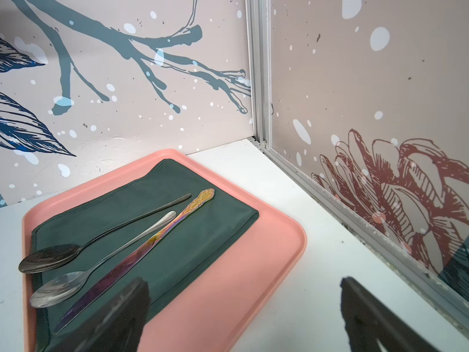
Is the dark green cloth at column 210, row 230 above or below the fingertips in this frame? In the frame, the dark green cloth at column 210, row 230 is above the fingertips.
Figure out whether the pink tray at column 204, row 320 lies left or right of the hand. left
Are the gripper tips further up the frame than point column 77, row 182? No.
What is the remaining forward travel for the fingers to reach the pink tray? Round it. About 5 centimeters along the axis.
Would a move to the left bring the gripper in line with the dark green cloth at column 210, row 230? yes
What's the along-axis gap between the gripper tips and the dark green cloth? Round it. Close to 14 centimeters.
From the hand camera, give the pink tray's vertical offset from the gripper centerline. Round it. Jog 11 centimeters down.
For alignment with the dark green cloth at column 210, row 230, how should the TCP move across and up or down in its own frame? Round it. The gripper should go 4 centimeters left and 9 centimeters down.
